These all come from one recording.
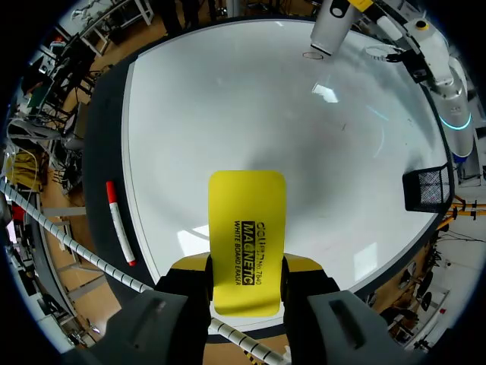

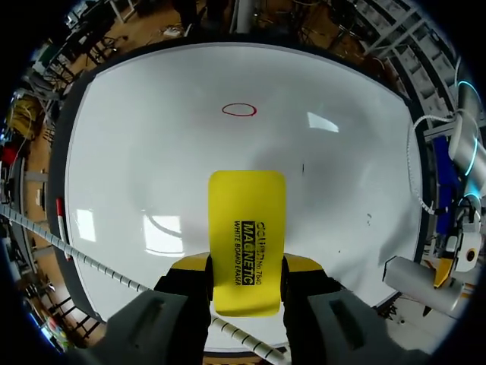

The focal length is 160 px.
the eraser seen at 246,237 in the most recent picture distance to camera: 0.090 metres
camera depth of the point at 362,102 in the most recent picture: 0.226 metres
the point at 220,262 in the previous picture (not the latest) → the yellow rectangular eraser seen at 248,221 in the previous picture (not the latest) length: 0.033 metres
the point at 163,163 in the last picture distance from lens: 0.190 metres
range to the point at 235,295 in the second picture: 0.086 metres
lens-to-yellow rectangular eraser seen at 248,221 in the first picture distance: 0.095 metres
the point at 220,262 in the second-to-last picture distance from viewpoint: 0.093 metres
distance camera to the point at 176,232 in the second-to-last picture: 0.194 metres
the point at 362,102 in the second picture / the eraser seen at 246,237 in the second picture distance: 0.330 metres
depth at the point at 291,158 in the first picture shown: 0.198 metres
